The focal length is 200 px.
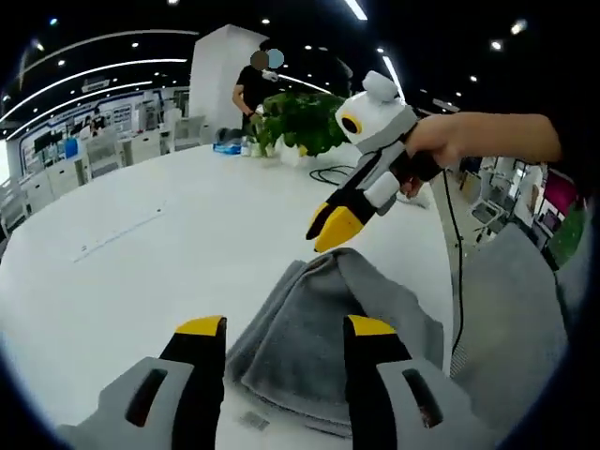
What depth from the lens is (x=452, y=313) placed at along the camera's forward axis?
0.218 metres

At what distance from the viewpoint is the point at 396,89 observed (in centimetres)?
14.7

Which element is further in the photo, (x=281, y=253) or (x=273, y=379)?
(x=281, y=253)

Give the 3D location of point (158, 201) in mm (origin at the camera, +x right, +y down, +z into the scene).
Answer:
(-335, -67, 412)

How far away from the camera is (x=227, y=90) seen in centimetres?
253.0

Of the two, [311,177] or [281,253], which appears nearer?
[281,253]

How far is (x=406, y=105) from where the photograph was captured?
6.07 inches

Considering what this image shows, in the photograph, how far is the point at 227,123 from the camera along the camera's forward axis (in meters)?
2.799

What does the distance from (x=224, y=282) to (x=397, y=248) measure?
320 millimetres

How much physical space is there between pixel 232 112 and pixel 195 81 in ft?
4.003

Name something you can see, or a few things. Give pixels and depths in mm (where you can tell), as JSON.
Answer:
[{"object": "green plant", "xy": [300, 116], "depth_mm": 596}, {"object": "white table", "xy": [142, 262], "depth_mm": 245}, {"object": "person", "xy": [253, 84], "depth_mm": 1291}, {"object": "black cable", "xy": [337, 173]}, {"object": "grey towel", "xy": [323, 342]}]

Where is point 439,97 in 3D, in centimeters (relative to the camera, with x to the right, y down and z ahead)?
(416.9, -370.5, 354.6)

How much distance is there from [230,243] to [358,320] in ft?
0.851

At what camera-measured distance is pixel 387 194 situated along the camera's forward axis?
173 mm

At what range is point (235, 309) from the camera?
0.705 ft

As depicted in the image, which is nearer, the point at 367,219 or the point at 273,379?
the point at 273,379

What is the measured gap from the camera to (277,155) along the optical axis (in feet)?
2.575

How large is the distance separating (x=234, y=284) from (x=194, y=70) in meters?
4.297
